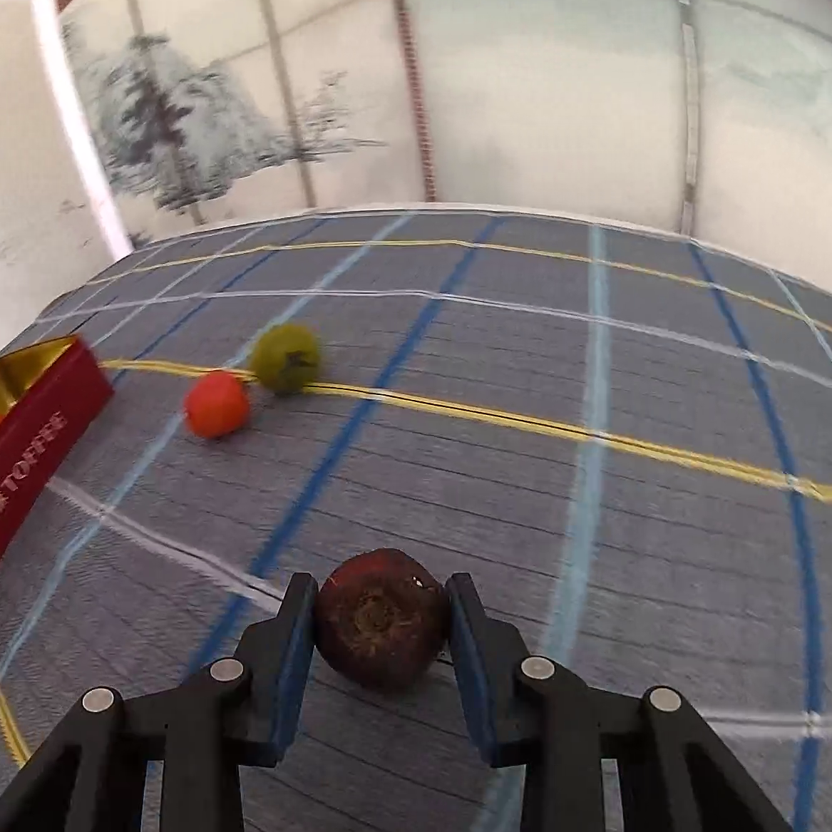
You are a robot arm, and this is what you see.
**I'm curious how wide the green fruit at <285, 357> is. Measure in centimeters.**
~3.6 cm

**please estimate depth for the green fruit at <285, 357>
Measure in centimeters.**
~20.7 cm

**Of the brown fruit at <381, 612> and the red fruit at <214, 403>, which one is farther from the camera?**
the red fruit

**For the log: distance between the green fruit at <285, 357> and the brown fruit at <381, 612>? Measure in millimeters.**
~144 mm

